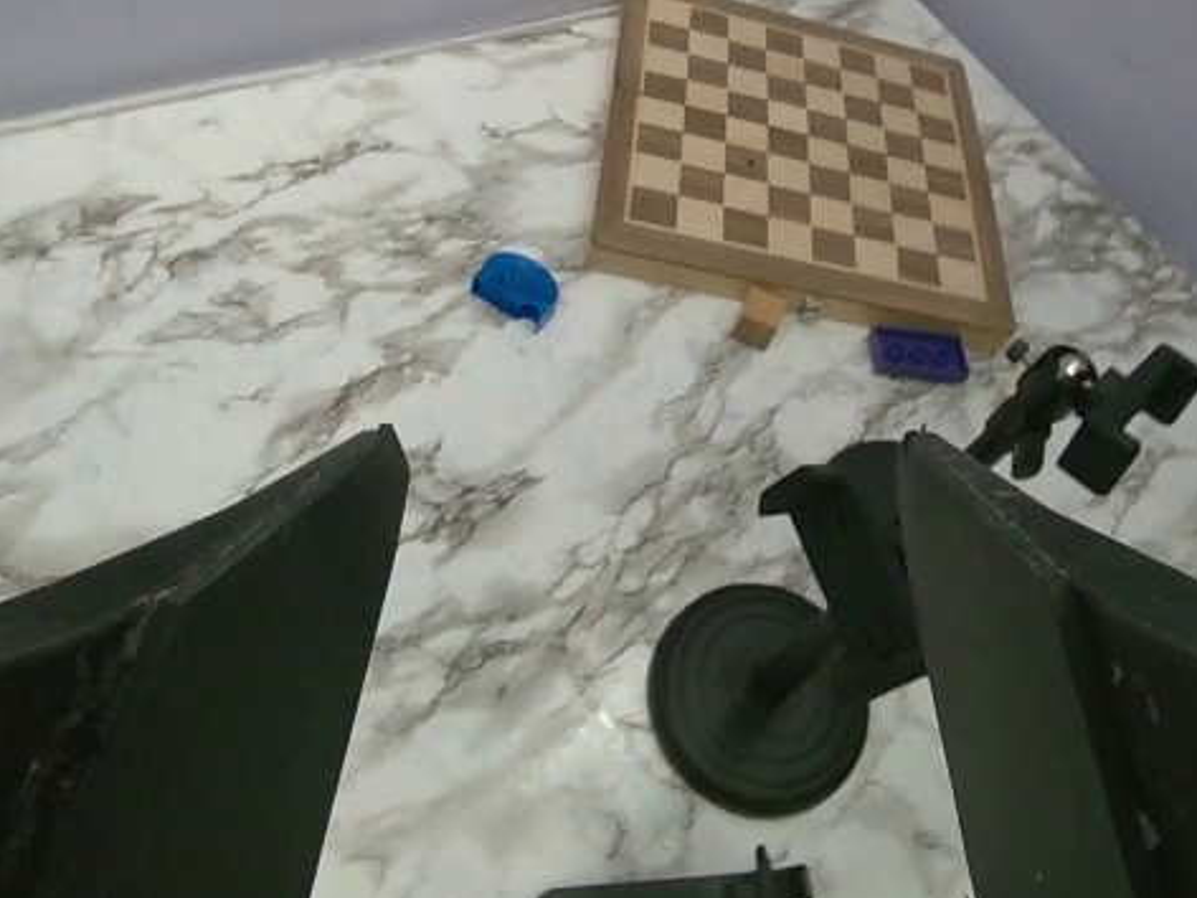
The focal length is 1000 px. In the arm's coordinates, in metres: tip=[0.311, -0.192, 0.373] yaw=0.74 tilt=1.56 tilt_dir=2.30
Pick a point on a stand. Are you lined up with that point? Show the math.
Stand: pixel (767, 678)
Spot straight below the gripper: (456, 893)
Gap right in the picture: about 0.130 m
Gap up in the picture: about 0.090 m
Picture right, in the arm's axes = (cos(yaw), sin(yaw)) = (cos(0.74), sin(0.74)) = (0.738, 0.674)
Picture up, in the arm's axes = (-sin(yaw), cos(yaw)) = (-0.674, 0.738)
Move = gap right * picture right + gap up * picture up = 0.130 * (0.738, 0.674) + 0.090 * (-0.674, 0.738) = (0.035, 0.154) m
New position = tip + move = (0.311, -0.192) + (0.035, 0.154) = (0.346, -0.038) m
Length of the move = sqrt(0.035^2 + 0.154^2) = 0.158 m
Lined up (within 0.02 m)? 0.158 >= 0.02, so no
